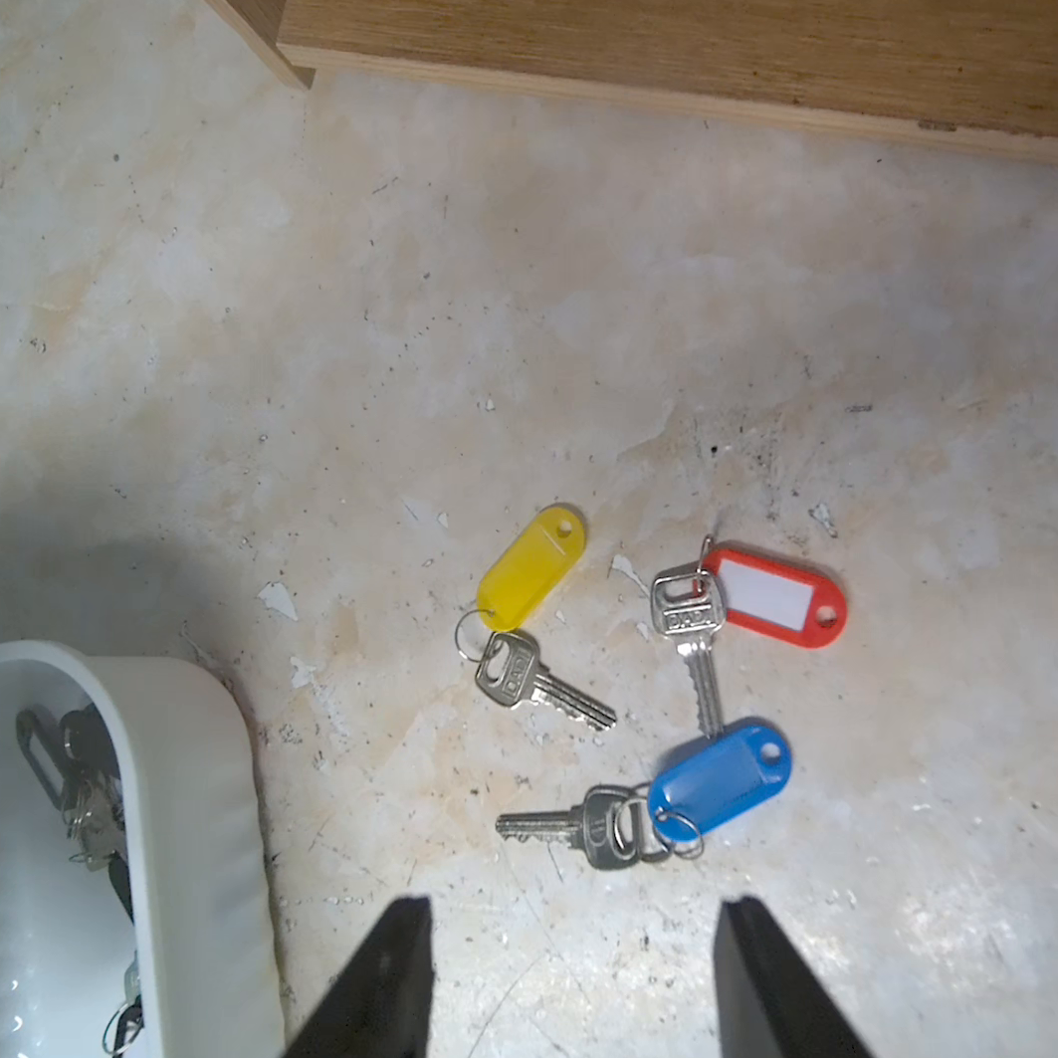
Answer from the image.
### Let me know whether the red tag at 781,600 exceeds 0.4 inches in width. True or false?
True.

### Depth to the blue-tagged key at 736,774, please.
8.4 inches.

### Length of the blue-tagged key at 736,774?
1.9 inches.

